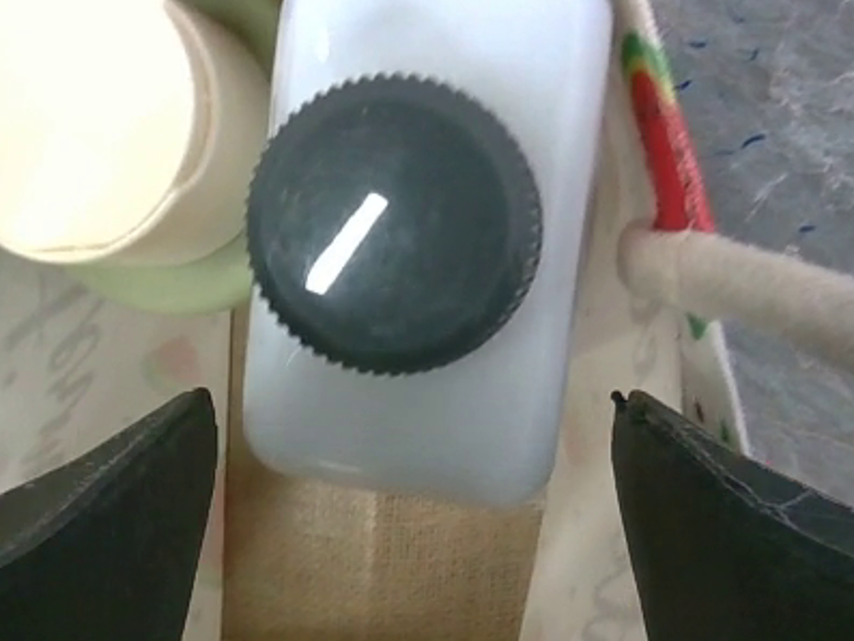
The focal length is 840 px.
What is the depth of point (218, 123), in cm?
12.6
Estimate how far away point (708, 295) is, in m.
0.10
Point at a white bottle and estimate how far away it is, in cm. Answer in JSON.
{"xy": [418, 192], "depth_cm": 9.6}
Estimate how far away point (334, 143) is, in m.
0.10
